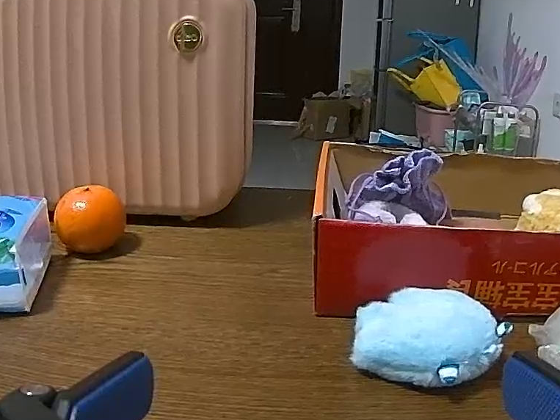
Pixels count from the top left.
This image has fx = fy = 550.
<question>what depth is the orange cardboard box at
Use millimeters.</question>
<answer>Around 352 mm.</answer>
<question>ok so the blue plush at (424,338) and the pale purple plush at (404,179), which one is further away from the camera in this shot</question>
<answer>I think the pale purple plush.</answer>
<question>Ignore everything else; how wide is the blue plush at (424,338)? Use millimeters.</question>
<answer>It measures about 84 mm.</answer>
